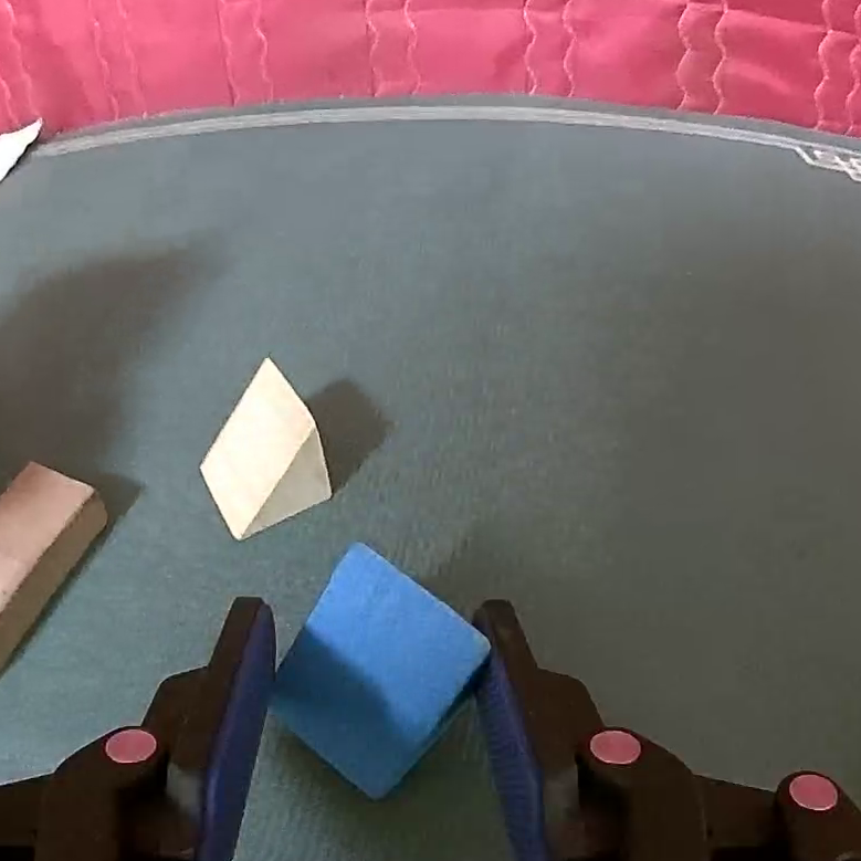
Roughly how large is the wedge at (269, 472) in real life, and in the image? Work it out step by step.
Physical size ≈ 3.3 cm
Endpoints: (236, 404), (291, 517)
Apparent size = sqrt((291 - 236)^2 + (517 - 404)^2) = 126 px
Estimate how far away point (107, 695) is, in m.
0.14
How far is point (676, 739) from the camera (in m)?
0.12
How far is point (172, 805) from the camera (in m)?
0.07
